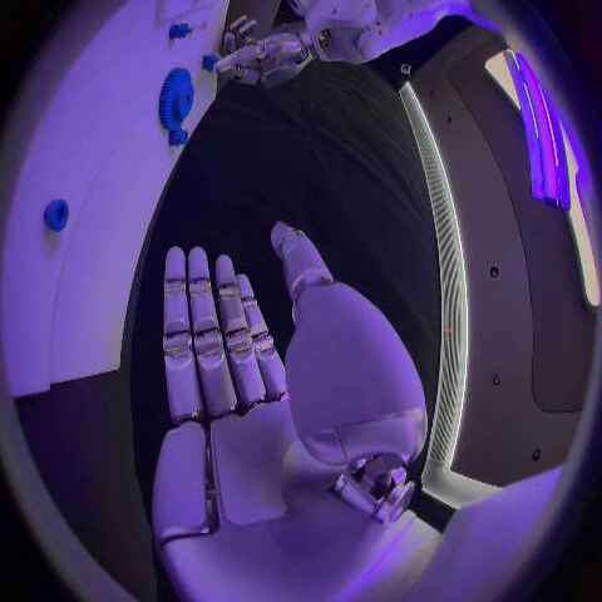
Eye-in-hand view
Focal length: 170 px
Work out how far the spot at pixel 413,167 is from the camera's viewpoint.
Answer:
129.1 cm
From the camera, how far is the spot at pixel 381,258?
Answer:
85.3 cm
From this vantage point, how far off is the spot at pixel 294,202?
Answer:
64.4 cm
50 cm — is the spot at pixel 337,138 closer than that to the camera? Write 1 for yes and 0 for no.
Answer:
0
Tell me the distance from the viewpoint to the spot at pixel 378,256.
Answer:
84.1 cm
how far is the spot at pixel 393,310 from the spot at pixel 337,138 in real life
Answer:
86.1 cm
Could you tell me how far apart the spot at pixel 381,258 and the spot at pixel 378,256 really are?
Answer:
3.2 cm
the depth at the spot at pixel 393,310?
Answer:
85.7 cm
